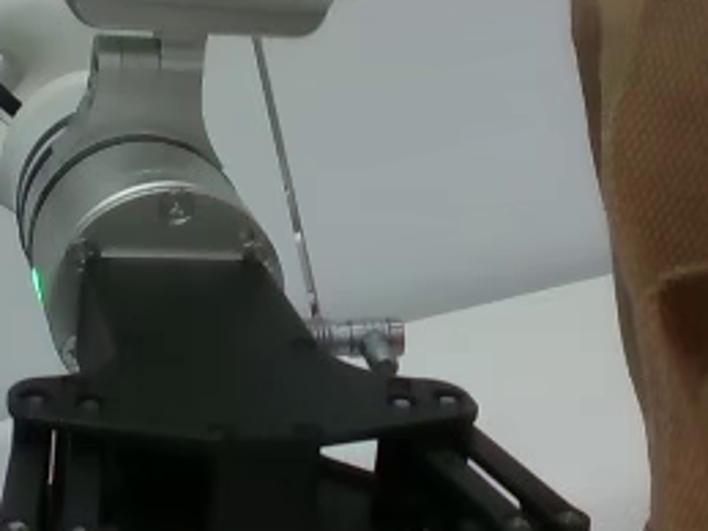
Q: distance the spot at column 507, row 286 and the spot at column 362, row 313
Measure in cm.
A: 7.8 cm.
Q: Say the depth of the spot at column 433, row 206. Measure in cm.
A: 87.4 cm.
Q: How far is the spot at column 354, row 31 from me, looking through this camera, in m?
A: 0.850 m.
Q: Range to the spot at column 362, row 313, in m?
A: 0.882 m.
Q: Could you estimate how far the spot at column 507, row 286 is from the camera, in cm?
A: 88.7 cm.
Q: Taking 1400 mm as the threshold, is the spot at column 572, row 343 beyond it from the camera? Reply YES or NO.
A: NO.
